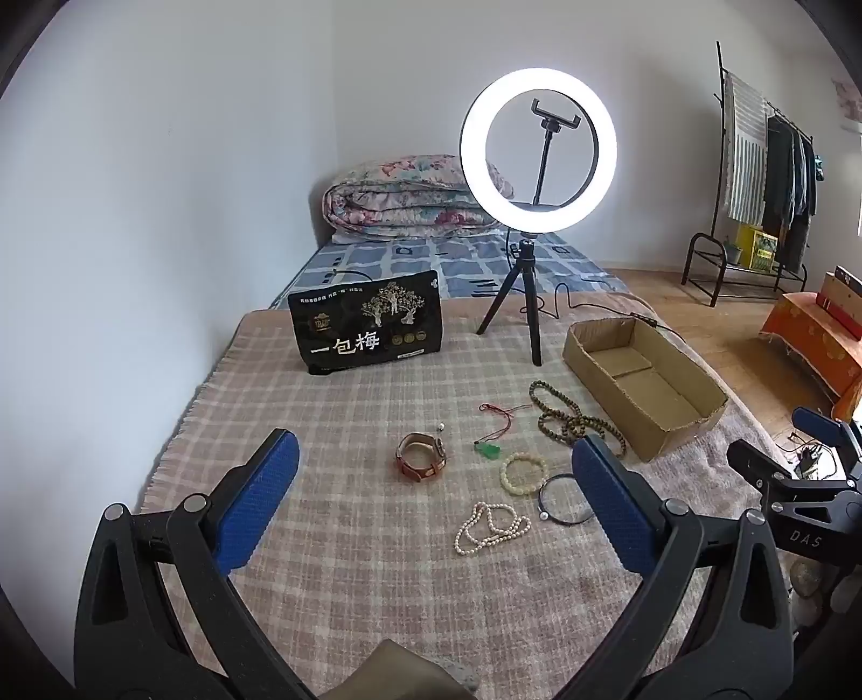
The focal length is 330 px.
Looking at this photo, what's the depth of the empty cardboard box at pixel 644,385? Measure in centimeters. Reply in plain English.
The camera sees the empty cardboard box at pixel 644,385 at a depth of 45.6 cm.
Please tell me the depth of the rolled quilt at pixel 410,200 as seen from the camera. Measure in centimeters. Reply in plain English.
From the lens, the rolled quilt at pixel 410,200 is about 118.9 cm away.
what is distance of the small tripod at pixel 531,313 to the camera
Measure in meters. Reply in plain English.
The small tripod at pixel 531,313 appears at a camera distance of 0.533 m.
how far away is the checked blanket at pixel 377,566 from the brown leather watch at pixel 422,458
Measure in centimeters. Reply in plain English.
The distance of the brown leather watch at pixel 422,458 from the checked blanket at pixel 377,566 is about 14.5 cm.
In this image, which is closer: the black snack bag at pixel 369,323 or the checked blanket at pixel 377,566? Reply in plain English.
Comparing the black snack bag at pixel 369,323 with the checked blanket at pixel 377,566, the nearer to the camera is the checked blanket.
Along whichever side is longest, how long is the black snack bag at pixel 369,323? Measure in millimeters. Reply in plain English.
Measured along its longest side, the black snack bag at pixel 369,323 is about 235 mm.
